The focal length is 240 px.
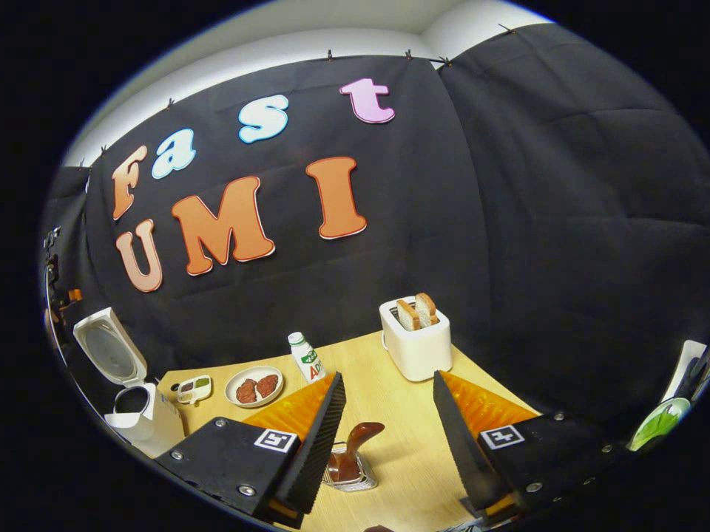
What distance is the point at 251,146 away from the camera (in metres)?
0.662

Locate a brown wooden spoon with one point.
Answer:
(357, 443)

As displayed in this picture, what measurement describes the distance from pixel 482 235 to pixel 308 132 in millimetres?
797

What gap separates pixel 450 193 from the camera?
31.52 inches

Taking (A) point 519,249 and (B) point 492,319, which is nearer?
(A) point 519,249

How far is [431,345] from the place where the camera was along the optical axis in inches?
17.73

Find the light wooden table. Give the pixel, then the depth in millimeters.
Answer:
(390,414), 403 millimeters

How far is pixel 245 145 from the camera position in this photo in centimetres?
65.7

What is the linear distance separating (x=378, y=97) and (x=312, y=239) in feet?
2.206

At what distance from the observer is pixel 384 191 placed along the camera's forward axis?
0.770 m

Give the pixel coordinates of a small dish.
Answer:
[195,388]

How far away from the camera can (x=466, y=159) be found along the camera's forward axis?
78.3 cm

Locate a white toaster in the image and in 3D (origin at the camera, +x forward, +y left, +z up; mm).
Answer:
(416, 344), at (446, -123, -183)

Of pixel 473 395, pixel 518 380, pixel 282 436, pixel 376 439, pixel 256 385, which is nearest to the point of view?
pixel 282 436

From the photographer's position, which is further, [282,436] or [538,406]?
[538,406]

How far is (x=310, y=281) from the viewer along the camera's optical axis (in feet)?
2.594

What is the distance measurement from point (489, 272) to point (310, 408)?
3.033 feet

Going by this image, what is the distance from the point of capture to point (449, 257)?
0.848 meters

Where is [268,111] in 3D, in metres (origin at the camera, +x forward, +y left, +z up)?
(0.640, 0.336, 0.630)

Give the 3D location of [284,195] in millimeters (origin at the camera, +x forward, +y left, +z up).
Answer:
(720, 235, 259)

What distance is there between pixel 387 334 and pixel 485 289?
56.8 cm

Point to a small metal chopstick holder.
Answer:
[350, 479]

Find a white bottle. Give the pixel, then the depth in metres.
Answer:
(307, 357), 0.496 metres
